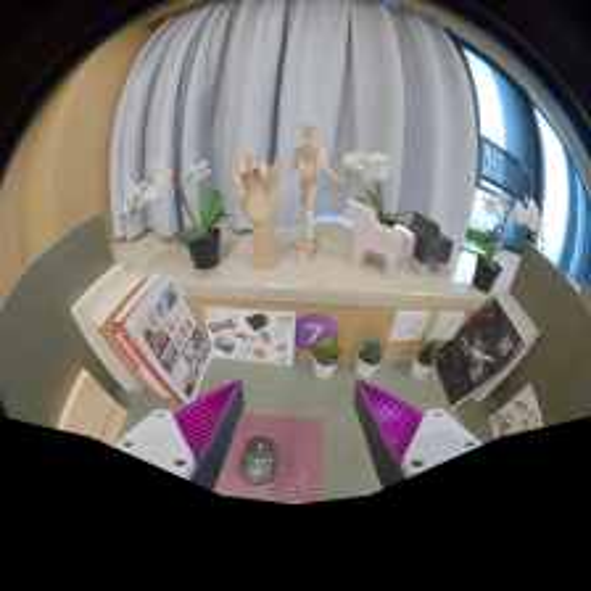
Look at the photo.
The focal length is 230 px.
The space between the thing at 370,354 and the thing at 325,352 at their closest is 5cm.
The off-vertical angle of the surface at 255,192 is 12 degrees.
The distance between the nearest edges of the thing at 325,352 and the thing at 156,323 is 26cm.
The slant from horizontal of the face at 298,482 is 0 degrees.
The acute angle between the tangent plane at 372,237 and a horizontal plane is 88 degrees.
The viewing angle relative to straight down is 55 degrees.
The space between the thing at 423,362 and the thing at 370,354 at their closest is 9cm.
